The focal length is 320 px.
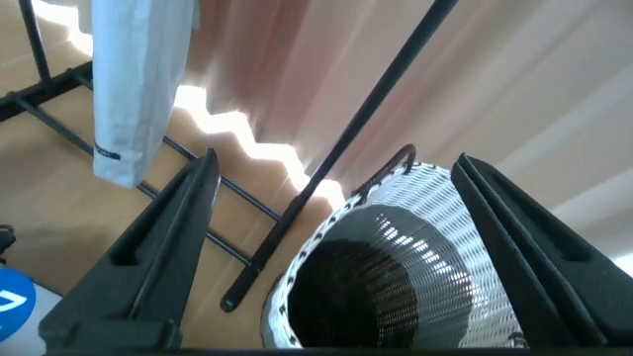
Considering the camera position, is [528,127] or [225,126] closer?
[528,127]

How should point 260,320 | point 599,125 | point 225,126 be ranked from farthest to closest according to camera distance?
point 225,126, point 260,320, point 599,125

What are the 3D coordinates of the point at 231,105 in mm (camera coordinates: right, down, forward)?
(-262, -231, 1016)

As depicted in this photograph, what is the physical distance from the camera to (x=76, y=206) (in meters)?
0.716

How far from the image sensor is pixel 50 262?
64.8 centimetres

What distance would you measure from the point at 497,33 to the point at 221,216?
0.771m

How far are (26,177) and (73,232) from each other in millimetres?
168

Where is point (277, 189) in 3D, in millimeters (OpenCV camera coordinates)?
(-112, 33, 968)

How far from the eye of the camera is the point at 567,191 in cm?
61.2

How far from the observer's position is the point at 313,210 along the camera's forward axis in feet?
3.236

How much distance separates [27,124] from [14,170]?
0.423 ft

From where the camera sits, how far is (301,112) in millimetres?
968

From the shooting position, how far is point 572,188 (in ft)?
1.982

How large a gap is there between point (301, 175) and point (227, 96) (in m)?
0.336

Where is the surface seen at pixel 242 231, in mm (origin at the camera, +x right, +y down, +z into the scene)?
(-190, 142, 852)

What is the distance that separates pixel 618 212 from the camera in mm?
582

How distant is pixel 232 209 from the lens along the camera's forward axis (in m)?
0.869

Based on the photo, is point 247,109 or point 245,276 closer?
point 245,276

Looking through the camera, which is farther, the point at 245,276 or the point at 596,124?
the point at 245,276

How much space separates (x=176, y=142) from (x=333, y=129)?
1.483ft

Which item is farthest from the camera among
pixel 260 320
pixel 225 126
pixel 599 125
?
pixel 225 126

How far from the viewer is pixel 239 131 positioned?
3.328 feet

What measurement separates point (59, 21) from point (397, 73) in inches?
40.99
